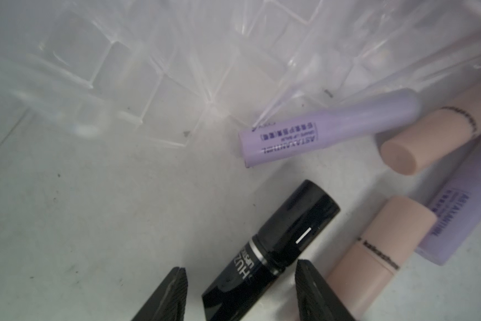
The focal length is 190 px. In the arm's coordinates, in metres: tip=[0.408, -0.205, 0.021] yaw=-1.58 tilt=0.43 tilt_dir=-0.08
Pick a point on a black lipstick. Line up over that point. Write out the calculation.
Black lipstick: at (308, 210)
Going straight down, the gripper lands at: (230, 273)
Offset right in the image ≈ 0.036 m
Offset up in the image ≈ 0.032 m
Image right, in the arm's axes = (cos(yaw), sin(yaw)) = (cos(-1.58), sin(-1.58)) = (-0.009, -1.000)
Image up, in the arm's axes = (-sin(yaw), cos(yaw)) = (1.000, -0.009)
Move = offset right * image right + offset up * image up = 0.036 * (-0.009, -1.000) + 0.032 * (1.000, -0.009) = (0.032, -0.036) m
Target = tip + move = (0.408, -0.205) + (0.032, -0.036) = (0.440, -0.241) m
Distance to move = sqrt(0.032^2 + (-0.036)^2) = 0.048 m
Lined up already (within 0.02 m)? 0.048 >= 0.02, so no
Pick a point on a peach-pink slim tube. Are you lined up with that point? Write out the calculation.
Peach-pink slim tube: at (358, 278)
Going straight down, the gripper lands at: (230, 273)
Offset right in the image ≈ 0.057 m
Offset up in the image ≈ 0.004 m
Image right, in the arm's axes = (cos(yaw), sin(yaw)) = (cos(-1.58), sin(-1.58)) = (-0.009, -1.000)
Image up, in the arm's axes = (-sin(yaw), cos(yaw)) = (1.000, -0.009)
Move = offset right * image right + offset up * image up = 0.057 * (-0.009, -1.000) + 0.004 * (1.000, -0.009) = (0.003, -0.057) m
Target = tip + move = (0.408, -0.205) + (0.003, -0.057) = (0.411, -0.262) m
Distance to move = sqrt(0.003^2 + (-0.057)^2) = 0.057 m
Lined up (within 0.02 m)? 0.057 >= 0.02, so no
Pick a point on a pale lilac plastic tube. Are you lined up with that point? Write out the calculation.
Pale lilac plastic tube: at (275, 141)
Going straight down, the gripper lands at: (230, 273)
Offset right in the image ≈ 0.020 m
Offset up in the image ≈ 0.061 m
Image right, in the arm's axes = (cos(yaw), sin(yaw)) = (cos(-1.58), sin(-1.58)) = (-0.009, -1.000)
Image up, in the arm's axes = (-sin(yaw), cos(yaw)) = (1.000, -0.009)
Move = offset right * image right + offset up * image up = 0.020 * (-0.009, -1.000) + 0.061 * (1.000, -0.009) = (0.061, -0.021) m
Target = tip + move = (0.408, -0.205) + (0.061, -0.021) = (0.469, -0.226) m
Distance to move = sqrt(0.061^2 + (-0.021)^2) = 0.065 m
Lined up (within 0.02 m)? 0.065 >= 0.02, so no
